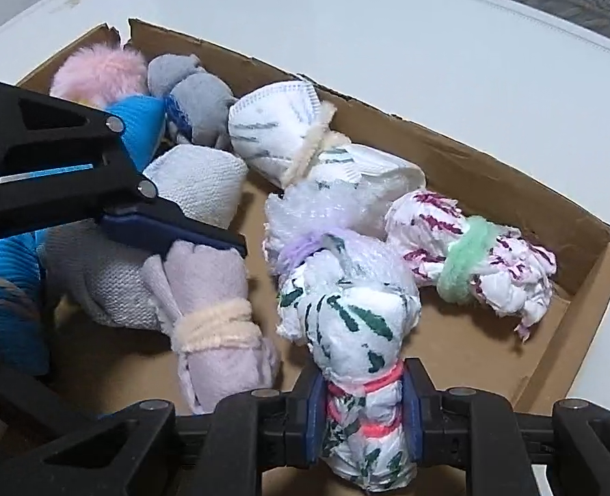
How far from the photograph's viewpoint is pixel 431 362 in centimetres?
18.2

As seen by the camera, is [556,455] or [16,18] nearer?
[556,455]

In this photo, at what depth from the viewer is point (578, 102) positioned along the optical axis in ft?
0.88

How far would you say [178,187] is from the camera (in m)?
0.19

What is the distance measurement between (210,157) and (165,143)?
0.185 feet

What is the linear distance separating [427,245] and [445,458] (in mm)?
89

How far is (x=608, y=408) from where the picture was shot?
0.16 m

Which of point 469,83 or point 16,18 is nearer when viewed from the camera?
point 469,83

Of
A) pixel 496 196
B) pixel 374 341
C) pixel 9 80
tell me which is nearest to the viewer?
pixel 374 341

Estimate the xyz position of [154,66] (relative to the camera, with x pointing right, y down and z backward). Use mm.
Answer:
(-81, -95, -250)

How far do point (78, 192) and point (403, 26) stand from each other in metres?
0.28

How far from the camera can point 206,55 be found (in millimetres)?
256

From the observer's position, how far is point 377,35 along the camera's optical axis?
32.8 centimetres

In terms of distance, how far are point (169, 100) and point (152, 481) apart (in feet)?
0.66

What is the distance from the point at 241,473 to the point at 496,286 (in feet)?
0.39

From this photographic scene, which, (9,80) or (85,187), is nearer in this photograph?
(85,187)

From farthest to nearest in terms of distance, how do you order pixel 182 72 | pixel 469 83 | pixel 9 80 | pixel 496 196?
pixel 9 80 > pixel 469 83 > pixel 182 72 > pixel 496 196

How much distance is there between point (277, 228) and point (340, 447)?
82 mm

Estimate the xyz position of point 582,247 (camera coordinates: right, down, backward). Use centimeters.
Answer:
(10.0, 0.0, -16.4)

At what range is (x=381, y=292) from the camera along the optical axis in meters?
0.13

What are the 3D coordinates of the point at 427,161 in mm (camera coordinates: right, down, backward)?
(49, -35, -197)

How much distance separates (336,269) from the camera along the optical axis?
15.2 cm

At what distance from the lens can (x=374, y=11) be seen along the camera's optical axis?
1.145 feet
